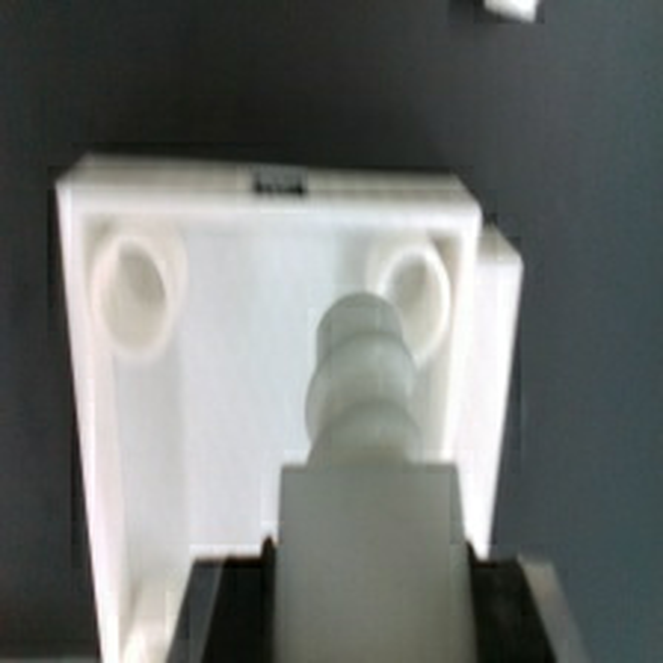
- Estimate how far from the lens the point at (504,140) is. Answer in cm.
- Around 21.4 cm
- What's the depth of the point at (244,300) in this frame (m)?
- Around 0.216 m
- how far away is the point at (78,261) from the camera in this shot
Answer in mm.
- Around 179 mm
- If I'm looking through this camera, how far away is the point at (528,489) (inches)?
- Around 10.1 in
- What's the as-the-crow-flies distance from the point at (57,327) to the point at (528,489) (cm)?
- Around 24.2 cm
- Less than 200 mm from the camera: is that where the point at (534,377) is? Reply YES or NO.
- NO
